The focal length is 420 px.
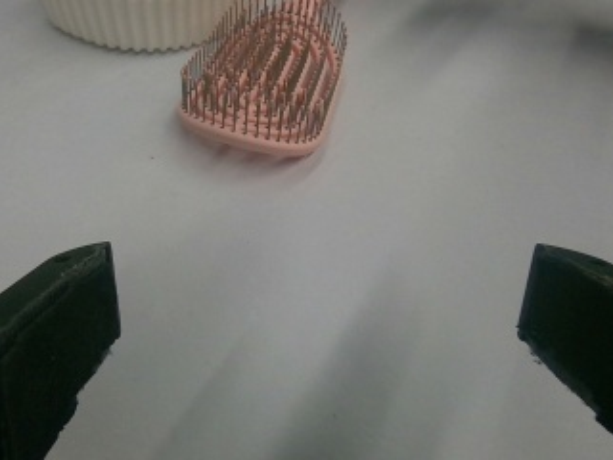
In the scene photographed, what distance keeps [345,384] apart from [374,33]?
24.6 centimetres

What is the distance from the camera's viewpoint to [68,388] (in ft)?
0.229

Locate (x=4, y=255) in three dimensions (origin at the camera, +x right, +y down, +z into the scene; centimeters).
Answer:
(-11.1, 1.0, 14.6)

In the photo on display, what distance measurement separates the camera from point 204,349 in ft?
0.456

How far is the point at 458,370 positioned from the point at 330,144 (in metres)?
0.120

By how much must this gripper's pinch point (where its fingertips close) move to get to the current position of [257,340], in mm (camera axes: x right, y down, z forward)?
(-20, 31, 30)

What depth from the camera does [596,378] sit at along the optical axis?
0.075 m

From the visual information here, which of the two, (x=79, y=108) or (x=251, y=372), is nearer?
(x=251, y=372)

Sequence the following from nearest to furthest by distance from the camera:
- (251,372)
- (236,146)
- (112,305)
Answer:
(112,305)
(251,372)
(236,146)

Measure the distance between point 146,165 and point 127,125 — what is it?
3.0 cm

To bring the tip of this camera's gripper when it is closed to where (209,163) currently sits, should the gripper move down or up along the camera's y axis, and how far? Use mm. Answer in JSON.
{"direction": "up", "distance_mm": 38}

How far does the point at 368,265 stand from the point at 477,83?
0.565 ft

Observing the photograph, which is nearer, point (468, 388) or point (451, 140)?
point (468, 388)

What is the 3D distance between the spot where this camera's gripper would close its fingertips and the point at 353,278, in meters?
0.056

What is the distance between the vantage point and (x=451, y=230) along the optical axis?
19.1 cm

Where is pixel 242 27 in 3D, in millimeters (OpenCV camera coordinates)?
(-38, -119, 242)

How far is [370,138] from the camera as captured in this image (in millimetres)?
221

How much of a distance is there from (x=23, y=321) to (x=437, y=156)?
203 mm

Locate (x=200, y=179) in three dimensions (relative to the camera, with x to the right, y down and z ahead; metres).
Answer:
(-0.048, -0.023, 0.185)

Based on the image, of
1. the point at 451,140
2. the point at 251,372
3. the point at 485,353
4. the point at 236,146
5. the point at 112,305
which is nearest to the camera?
the point at 112,305

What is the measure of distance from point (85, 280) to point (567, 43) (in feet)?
1.264

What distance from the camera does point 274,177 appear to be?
0.633 feet

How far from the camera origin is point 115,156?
0.184 metres

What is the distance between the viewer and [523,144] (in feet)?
0.792

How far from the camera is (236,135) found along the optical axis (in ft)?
0.606

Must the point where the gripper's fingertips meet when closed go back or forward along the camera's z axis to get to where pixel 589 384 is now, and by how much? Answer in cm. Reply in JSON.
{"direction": "back", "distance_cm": 3.8}

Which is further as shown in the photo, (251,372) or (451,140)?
(451,140)
